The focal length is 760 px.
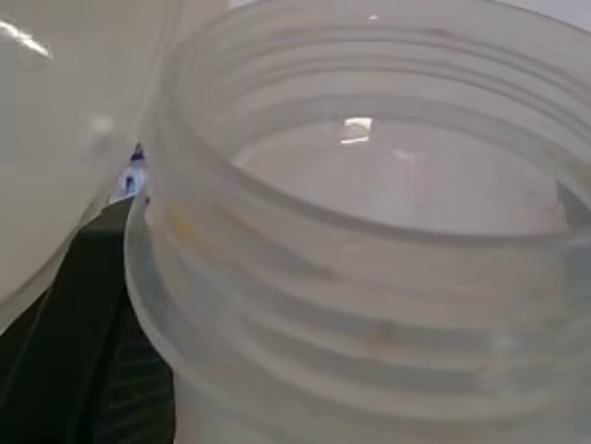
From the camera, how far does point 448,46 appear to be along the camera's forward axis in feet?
0.285

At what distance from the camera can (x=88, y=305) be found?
71 mm

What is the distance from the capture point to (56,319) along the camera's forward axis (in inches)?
2.76

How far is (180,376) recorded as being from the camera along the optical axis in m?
0.073

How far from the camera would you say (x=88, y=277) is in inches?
2.91
